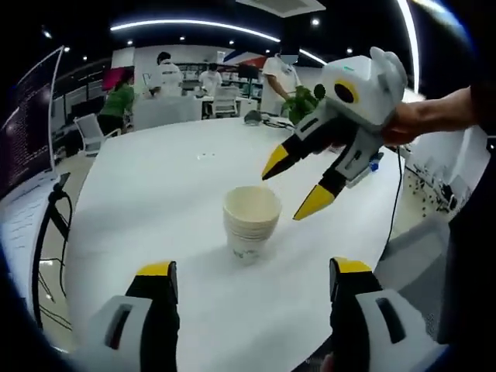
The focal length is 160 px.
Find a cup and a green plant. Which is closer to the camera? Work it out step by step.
Cup: pixel (252, 207), depth ~ 23.2 cm
Green plant: pixel (300, 105), depth ~ 72.8 cm
Comparison: 23.2 < 72.8
Answer: cup
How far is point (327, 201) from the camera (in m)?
0.16
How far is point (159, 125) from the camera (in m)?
0.91
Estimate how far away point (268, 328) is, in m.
0.17
